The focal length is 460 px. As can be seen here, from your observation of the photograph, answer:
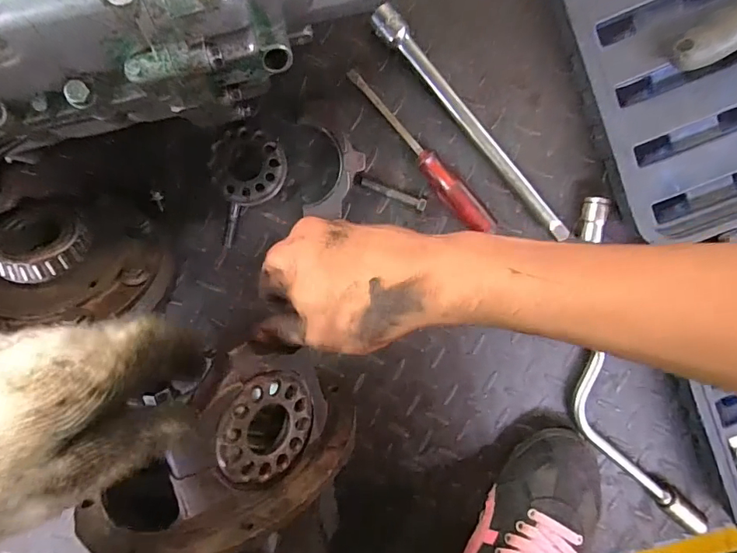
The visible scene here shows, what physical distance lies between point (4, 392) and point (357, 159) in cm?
28.3

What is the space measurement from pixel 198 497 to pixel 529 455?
0.979ft

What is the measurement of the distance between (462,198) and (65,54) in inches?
11.48

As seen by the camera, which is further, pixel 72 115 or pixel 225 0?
pixel 72 115

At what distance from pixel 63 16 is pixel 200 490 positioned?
0.263m

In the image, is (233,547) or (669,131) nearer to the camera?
(233,547)

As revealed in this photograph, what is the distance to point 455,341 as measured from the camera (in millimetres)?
432

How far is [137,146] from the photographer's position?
440 millimetres

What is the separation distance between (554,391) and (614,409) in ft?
0.195

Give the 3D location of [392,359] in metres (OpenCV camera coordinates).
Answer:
(0.023, 0.079, 0.438)

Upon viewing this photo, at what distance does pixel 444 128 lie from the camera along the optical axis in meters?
0.408

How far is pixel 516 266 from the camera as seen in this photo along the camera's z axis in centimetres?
18.7

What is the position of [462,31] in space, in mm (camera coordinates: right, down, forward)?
(80, -210, 392)

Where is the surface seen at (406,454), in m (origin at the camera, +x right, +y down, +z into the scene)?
(0.037, 0.175, 0.449)

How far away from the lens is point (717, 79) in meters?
0.376

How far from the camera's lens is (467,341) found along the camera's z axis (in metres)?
0.430

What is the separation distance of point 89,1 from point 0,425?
203mm

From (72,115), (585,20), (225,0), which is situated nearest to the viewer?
(225,0)

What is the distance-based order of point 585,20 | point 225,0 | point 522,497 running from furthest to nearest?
point 522,497, point 585,20, point 225,0

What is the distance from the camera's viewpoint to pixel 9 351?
0.200m

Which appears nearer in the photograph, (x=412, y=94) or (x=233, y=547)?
(x=233, y=547)

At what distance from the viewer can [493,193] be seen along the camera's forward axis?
1.365 ft

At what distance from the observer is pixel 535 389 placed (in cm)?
44.2
